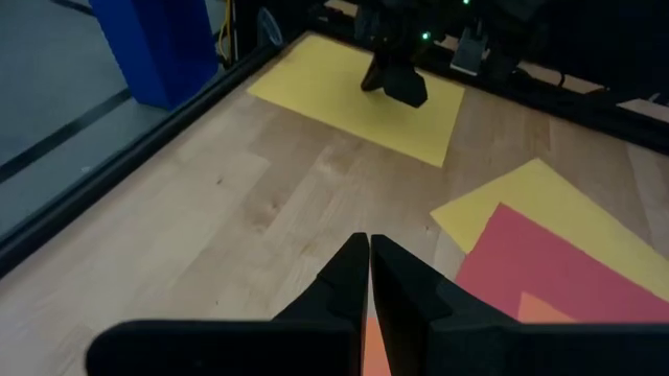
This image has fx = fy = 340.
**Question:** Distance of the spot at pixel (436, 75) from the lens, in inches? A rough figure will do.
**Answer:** I'd say 25 in.

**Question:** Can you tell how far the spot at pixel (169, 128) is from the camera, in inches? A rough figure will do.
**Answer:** I'd estimate 16 in.

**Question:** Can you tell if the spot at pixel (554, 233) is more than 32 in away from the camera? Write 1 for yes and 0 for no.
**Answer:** 0

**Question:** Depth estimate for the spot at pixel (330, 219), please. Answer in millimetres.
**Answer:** Around 380 mm.

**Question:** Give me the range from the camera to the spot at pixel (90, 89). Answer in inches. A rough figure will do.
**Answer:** The camera is 63 in from the spot at pixel (90, 89).

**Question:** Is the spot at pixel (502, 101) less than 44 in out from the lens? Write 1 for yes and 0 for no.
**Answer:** 1

